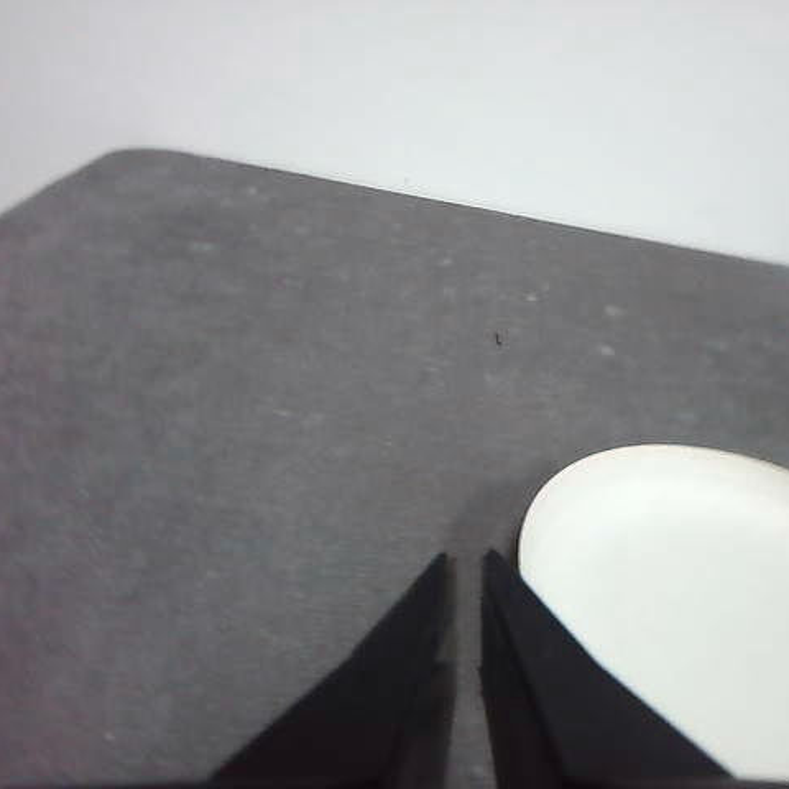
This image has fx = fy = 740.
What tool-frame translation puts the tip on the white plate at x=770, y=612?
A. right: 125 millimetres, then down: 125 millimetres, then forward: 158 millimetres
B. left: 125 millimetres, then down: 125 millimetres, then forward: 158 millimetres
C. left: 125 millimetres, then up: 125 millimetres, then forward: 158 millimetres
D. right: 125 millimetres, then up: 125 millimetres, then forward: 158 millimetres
A
